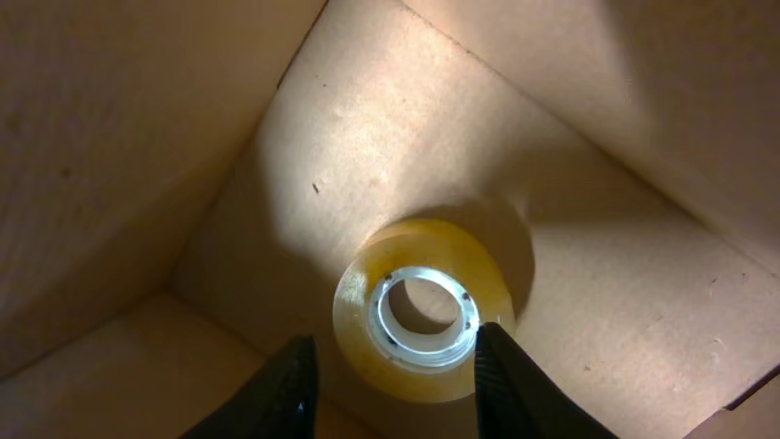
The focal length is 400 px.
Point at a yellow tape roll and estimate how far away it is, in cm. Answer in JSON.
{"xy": [416, 365], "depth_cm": 12.2}
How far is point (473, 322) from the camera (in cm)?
11.9
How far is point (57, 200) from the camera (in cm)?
7.7
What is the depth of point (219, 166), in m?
0.13
